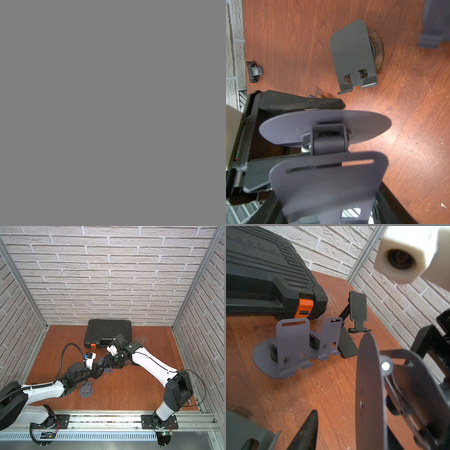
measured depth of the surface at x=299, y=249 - 51.4 cm
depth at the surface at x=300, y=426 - 19.8 cm
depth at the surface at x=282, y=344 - 19.4 cm
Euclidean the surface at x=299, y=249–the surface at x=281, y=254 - 21.0 cm
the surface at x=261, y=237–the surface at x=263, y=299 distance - 19.0 cm
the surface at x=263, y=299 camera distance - 26.8 cm
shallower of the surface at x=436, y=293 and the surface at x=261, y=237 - The surface at x=261, y=237
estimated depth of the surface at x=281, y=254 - 34.3 cm
